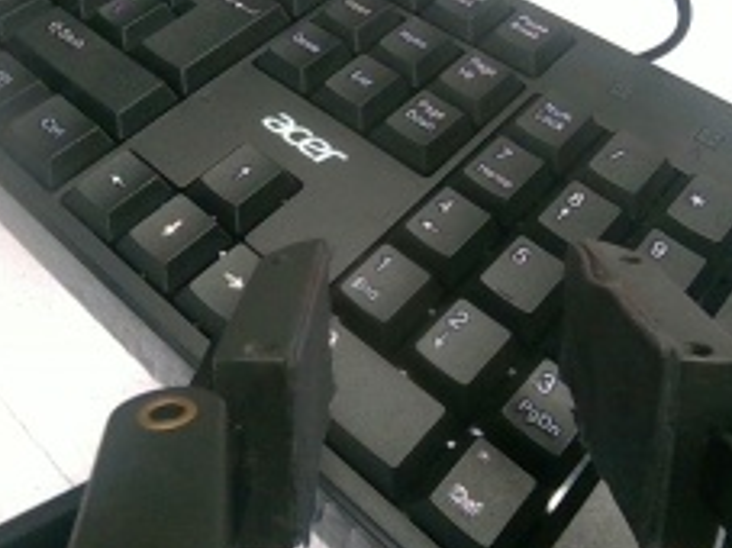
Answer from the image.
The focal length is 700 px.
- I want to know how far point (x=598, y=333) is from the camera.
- Close to 0.086m.
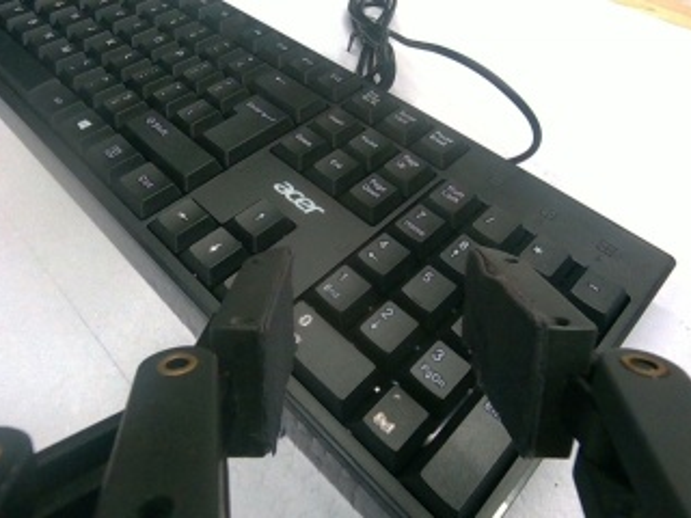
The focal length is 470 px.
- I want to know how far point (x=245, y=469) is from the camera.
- Close to 0.132m.
